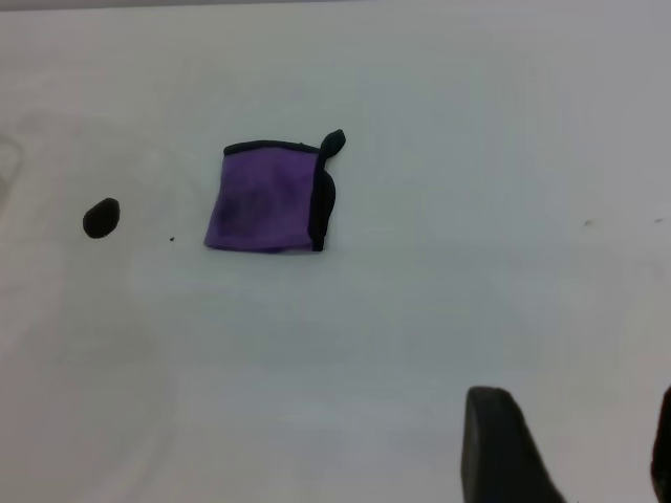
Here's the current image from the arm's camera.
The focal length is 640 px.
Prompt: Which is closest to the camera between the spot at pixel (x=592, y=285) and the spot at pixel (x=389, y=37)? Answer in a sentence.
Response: Between the spot at pixel (x=592, y=285) and the spot at pixel (x=389, y=37), the lens is nearest to the spot at pixel (x=592, y=285).

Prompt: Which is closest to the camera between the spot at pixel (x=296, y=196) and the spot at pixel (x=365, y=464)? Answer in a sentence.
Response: Between the spot at pixel (x=296, y=196) and the spot at pixel (x=365, y=464), the lens is nearest to the spot at pixel (x=365, y=464).

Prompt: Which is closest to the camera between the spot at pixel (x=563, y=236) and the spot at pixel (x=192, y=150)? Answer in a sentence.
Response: Between the spot at pixel (x=563, y=236) and the spot at pixel (x=192, y=150), the lens is nearest to the spot at pixel (x=563, y=236).

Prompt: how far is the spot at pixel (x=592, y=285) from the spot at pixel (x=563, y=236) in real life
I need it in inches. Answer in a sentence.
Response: The estimated distance from the spot at pixel (x=592, y=285) to the spot at pixel (x=563, y=236) is 2.0 inches.

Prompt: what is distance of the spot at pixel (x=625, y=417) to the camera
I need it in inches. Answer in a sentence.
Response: The depth at the spot at pixel (x=625, y=417) is 18.7 inches.

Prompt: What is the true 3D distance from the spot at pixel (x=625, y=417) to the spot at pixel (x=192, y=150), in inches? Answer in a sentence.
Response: The direct distance between the spot at pixel (x=625, y=417) and the spot at pixel (x=192, y=150) works out to 17.8 inches.

